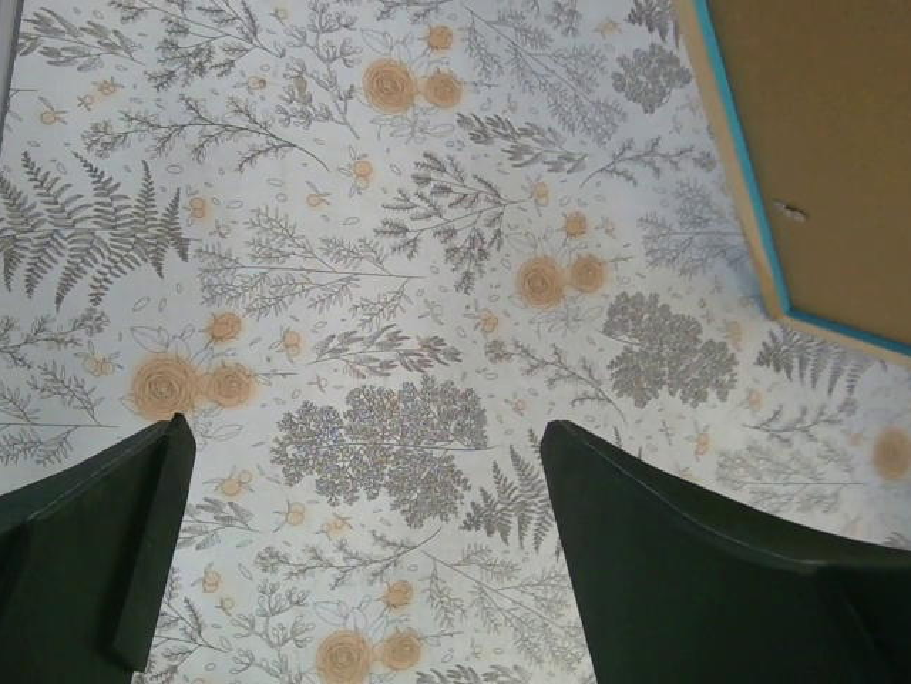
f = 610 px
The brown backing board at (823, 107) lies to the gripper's right.
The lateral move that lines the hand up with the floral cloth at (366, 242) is 0.5 centimetres to the left.
